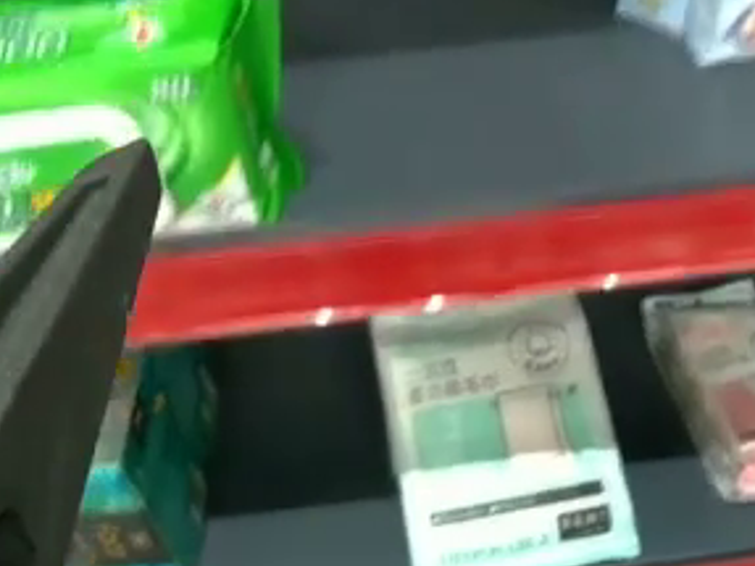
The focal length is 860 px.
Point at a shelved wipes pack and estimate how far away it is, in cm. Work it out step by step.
Position in the image: (503, 448)
Edges: (396, 461), (608, 422)
Size in pixels = sqrt((608 - 396)^2 + (461 - 422)^2) = 216 px
Physical size ≈ 17.4 cm
Distance from the camera = focal length * physical size / size in pixels = 860 * 17.4 / 216 = 69.3 cm
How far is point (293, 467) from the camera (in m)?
0.781
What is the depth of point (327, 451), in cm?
78.9
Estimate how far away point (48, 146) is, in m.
0.336
